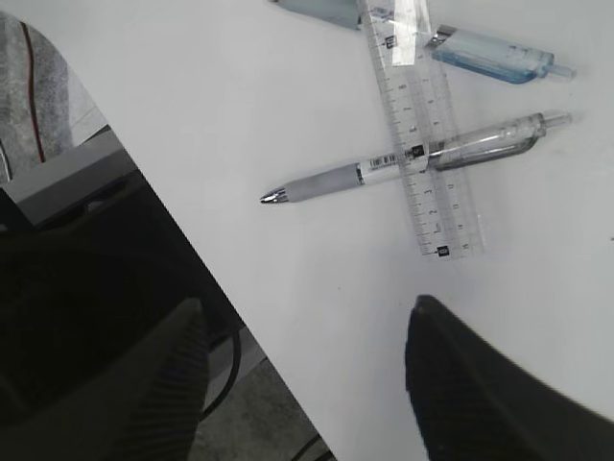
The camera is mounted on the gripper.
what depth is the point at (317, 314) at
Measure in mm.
The estimated depth of the point at (317, 314) from the camera is 265 millimetres.
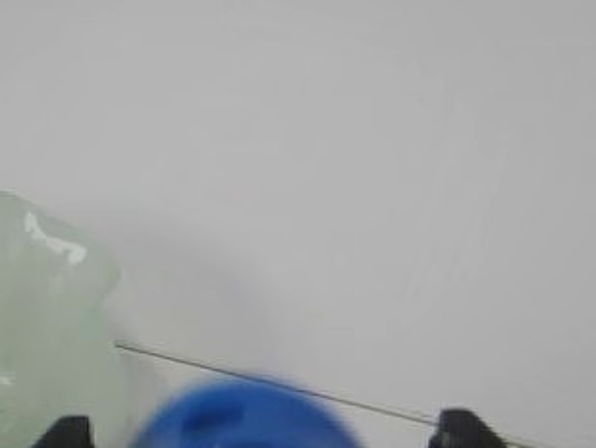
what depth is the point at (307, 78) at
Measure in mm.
The estimated depth of the point at (307, 78) from the camera is 527 millimetres.
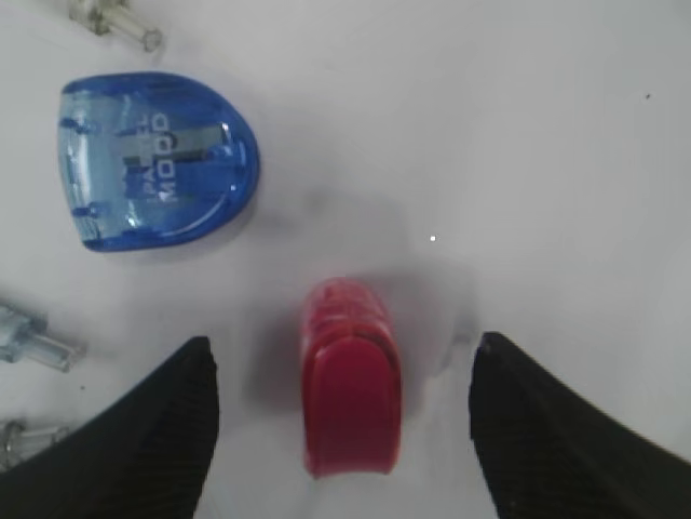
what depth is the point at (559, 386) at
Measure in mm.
The estimated depth of the point at (559, 386) from the camera is 93 millimetres.
